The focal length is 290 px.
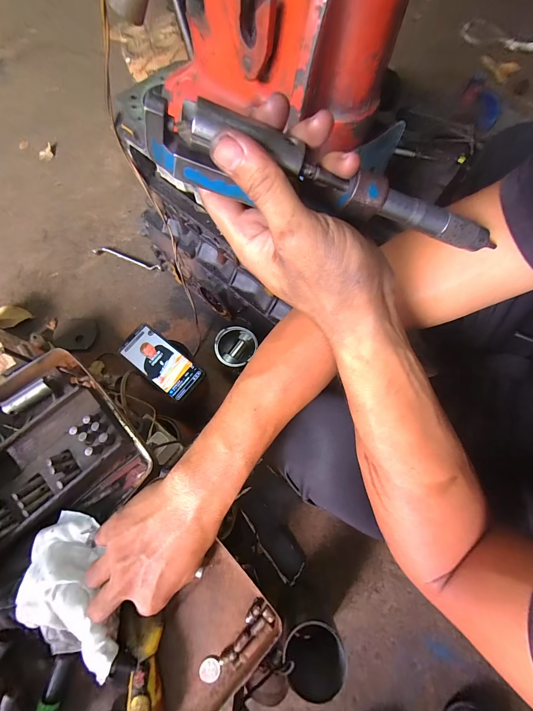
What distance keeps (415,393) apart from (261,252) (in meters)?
0.133

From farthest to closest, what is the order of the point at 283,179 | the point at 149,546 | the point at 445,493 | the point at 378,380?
1. the point at 149,546
2. the point at 445,493
3. the point at 378,380
4. the point at 283,179

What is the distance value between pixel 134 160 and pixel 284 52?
17.14 inches

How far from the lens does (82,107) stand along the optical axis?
3.529ft

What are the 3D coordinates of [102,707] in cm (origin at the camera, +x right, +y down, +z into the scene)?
(-15.8, 33.9, 28.0)

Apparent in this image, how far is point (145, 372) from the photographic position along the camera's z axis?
540 millimetres

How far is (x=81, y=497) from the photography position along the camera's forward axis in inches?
12.90

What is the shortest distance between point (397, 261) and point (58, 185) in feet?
3.957

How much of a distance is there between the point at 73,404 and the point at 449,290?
0.406 metres

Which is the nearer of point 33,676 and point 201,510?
point 201,510

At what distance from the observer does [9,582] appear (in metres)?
0.284

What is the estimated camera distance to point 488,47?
1180 millimetres

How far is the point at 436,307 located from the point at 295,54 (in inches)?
10.88

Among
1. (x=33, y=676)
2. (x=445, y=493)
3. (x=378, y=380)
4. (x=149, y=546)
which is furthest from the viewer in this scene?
(x=33, y=676)

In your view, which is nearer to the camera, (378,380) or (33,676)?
(378,380)

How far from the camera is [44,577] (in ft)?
0.884

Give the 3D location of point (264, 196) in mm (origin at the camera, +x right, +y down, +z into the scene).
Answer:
(-1, -77, 140)

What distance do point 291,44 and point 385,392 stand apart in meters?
0.332

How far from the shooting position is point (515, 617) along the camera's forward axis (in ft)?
0.553

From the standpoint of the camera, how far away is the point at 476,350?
1.315 ft

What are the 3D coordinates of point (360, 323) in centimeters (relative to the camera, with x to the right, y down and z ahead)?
(5.3, -1.8, 16.4)

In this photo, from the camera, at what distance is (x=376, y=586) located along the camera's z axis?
608mm

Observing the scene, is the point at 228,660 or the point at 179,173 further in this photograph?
the point at 228,660
